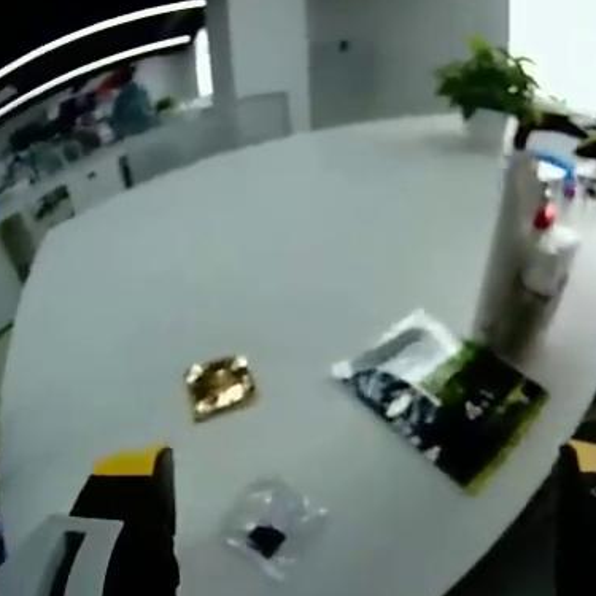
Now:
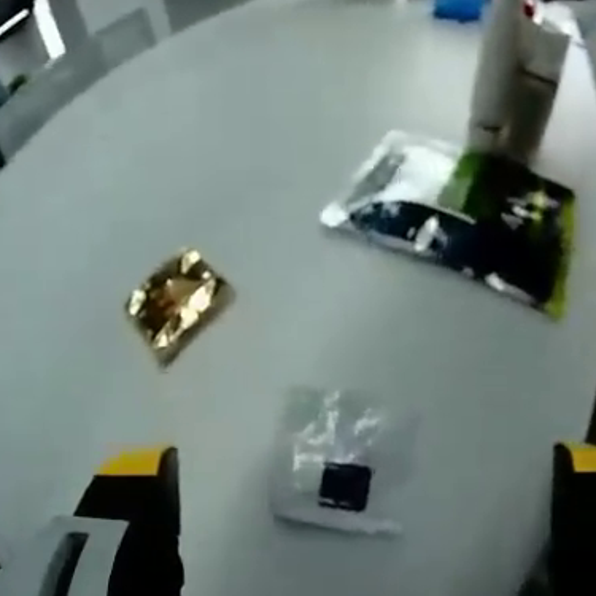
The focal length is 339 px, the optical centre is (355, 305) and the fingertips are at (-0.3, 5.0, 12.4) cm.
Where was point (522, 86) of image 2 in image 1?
[518, 297]
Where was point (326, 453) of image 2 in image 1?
[264, 517]
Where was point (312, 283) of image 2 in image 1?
[308, 413]
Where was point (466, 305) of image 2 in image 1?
[405, 466]
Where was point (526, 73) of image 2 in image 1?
[522, 286]
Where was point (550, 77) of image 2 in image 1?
[543, 292]
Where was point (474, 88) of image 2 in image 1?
[480, 290]
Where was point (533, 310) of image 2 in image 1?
[456, 484]
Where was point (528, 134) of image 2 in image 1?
[519, 339]
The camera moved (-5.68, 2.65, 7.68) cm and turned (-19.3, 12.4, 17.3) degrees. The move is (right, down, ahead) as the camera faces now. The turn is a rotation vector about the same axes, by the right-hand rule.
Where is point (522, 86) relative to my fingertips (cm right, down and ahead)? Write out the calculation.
Same point in image 1: (518, 297)
Lens distortion: too large to triangulate
Estimated depth ≈ 17.3 cm
Right of the camera ≈ 11.3 cm
Down from the camera ≈ -14.8 cm
Offset = (right, down, depth) - fingertips = (11.3, -14.8, 17.3) - (-0.3, 5.0, 12.4) = (11.6, -19.8, 4.9) cm
Between the fingers? no
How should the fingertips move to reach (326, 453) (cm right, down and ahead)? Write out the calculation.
Same point in image 1: (264, 517)
Lens distortion: large, but it mostly cancels out here
With the camera's turn undone = (264, 517) rotated by (19.3, -12.4, -17.3) degrees = (248, 416)
Disparity in x = 248 - 326 = -78 px
Pixels from centre = 248 - 355 = -107 px
Depth = (focal length · move right - pixels from centre · move ahead) / disparity = (339 · (-5.68) - (-107) · 7.68) / (-78) = (-1925.52 - (-821.76)) / (-78) = -1103.76 / (-78) = 14.2 cm
Right of the camera ≈ -1.3 cm
Down from the camera ≈ 6.6 cm
Offset = (right, down, depth) - fingertips = (-1.3, 6.6, 14.2) - (-0.3, 5.0, 12.4) = (-1.0, 1.6, 1.8) cm
Between the fingers? no
